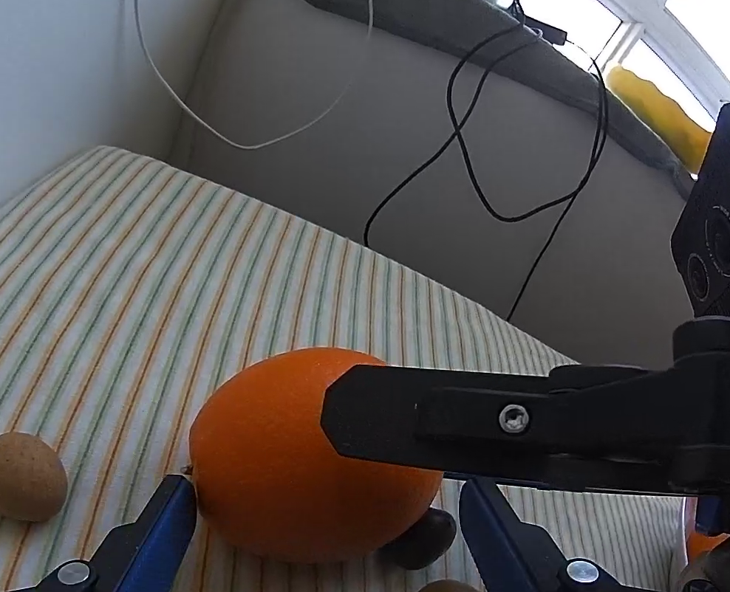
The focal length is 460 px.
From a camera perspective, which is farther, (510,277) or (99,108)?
(510,277)

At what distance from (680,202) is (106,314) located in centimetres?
56.2

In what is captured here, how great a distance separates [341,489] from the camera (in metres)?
0.098

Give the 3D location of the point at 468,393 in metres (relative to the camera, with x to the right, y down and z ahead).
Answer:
(0.017, 0.016, 0.074)

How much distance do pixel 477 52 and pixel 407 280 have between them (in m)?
0.237

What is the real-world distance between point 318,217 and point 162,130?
182 millimetres

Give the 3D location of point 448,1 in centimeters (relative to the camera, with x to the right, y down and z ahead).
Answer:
(7.9, -26.7, 34.2)

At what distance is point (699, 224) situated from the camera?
130mm

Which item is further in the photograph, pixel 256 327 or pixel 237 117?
pixel 237 117

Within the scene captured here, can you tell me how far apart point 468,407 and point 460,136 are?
384mm

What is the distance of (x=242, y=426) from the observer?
104 mm

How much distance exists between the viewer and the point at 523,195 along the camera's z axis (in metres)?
0.447

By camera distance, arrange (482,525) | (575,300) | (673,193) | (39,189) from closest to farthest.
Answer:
(482,525), (39,189), (673,193), (575,300)

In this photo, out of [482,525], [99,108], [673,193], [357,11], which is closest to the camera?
[482,525]

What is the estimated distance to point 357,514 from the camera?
0.330 feet

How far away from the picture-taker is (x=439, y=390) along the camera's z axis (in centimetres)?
7.7

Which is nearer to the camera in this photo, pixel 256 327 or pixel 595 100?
pixel 256 327

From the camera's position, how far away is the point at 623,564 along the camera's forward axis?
7.67 inches

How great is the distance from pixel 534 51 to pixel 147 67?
1.077 feet

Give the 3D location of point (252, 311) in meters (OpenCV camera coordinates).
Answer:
(-0.050, 0.006, 0.197)

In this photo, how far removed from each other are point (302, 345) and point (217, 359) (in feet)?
0.132

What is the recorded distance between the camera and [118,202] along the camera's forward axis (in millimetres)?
205

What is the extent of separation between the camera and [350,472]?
0.326 ft
